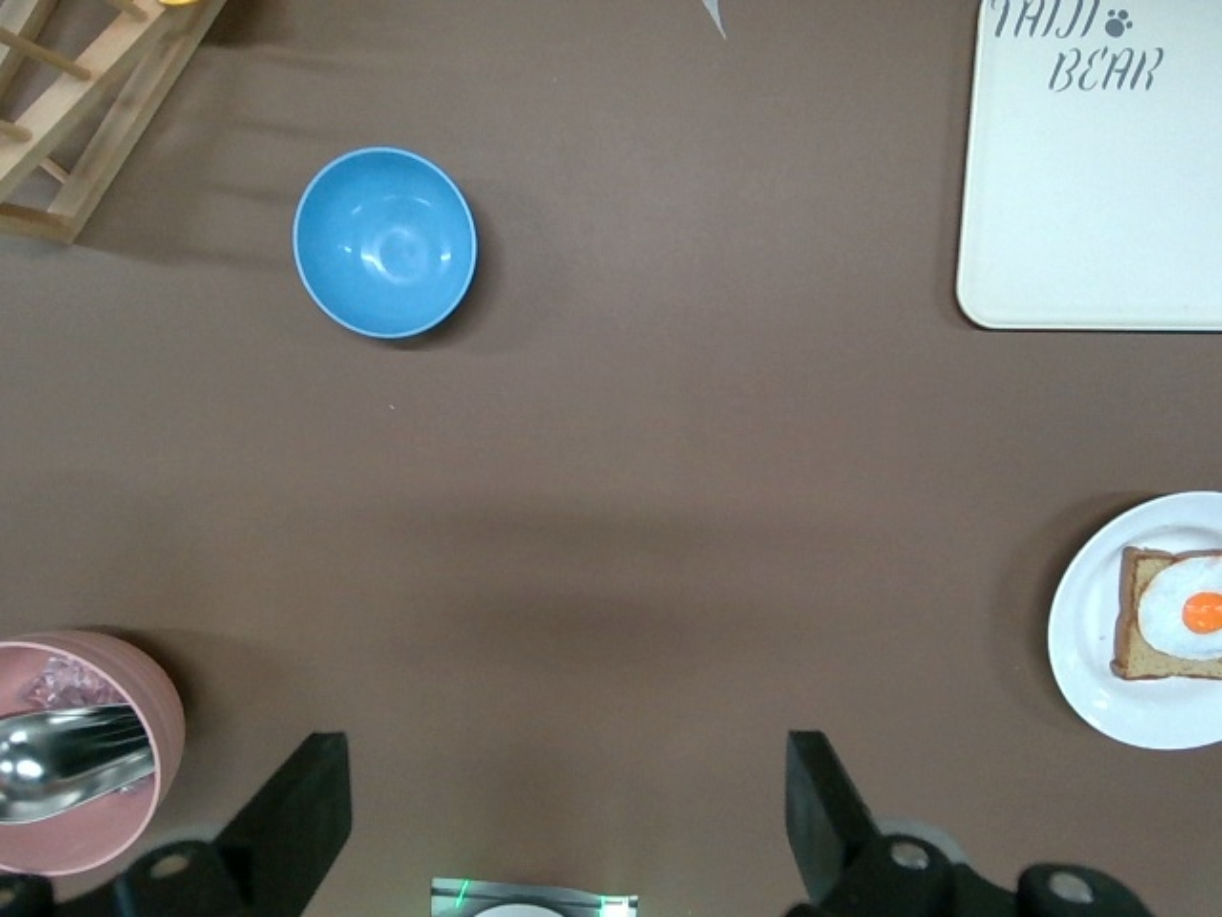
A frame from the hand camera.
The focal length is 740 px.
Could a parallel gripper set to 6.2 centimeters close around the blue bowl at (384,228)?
No
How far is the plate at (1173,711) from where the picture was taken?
62.5 centimeters
